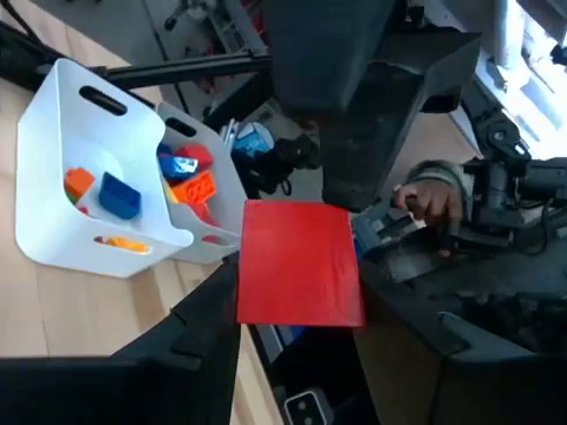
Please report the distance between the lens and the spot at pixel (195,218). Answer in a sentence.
Seen from the camera, the spot at pixel (195,218) lies at a depth of 15.9 inches.
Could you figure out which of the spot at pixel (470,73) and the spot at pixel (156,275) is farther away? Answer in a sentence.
Checking the spot at pixel (470,73) against the spot at pixel (156,275), the farther from the camera turns out to be the spot at pixel (156,275).
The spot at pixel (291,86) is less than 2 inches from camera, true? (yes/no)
no
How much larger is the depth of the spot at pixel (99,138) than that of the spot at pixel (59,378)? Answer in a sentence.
Seen from the camera, the spot at pixel (99,138) lies further off than the spot at pixel (59,378) by about 16.3 inches.
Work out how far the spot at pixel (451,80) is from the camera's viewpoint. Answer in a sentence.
The spot at pixel (451,80) appears at a camera distance of 5.8 inches.
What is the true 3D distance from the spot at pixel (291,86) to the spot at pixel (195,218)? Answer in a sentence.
As the crow flies, the spot at pixel (291,86) to the spot at pixel (195,218) is 13.6 inches.
